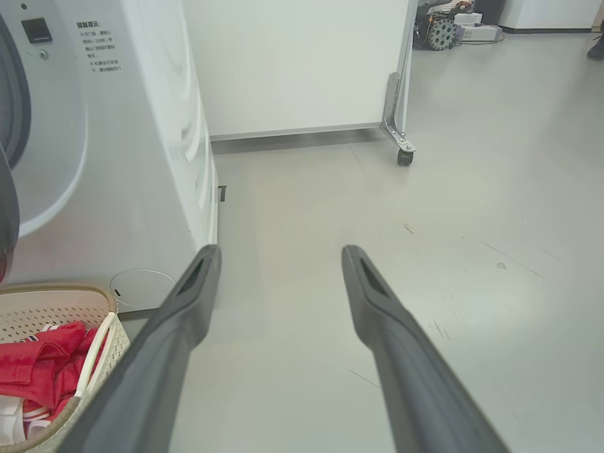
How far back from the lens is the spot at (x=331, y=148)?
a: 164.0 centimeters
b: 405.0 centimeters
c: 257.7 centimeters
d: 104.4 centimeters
d
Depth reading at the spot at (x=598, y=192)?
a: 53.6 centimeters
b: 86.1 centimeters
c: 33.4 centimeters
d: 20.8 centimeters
b
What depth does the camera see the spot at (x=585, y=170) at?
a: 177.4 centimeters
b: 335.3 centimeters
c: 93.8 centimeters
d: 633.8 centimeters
c
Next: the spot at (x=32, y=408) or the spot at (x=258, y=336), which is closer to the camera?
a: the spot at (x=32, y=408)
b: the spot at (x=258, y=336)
a
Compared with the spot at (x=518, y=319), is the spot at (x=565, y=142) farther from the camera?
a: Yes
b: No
a
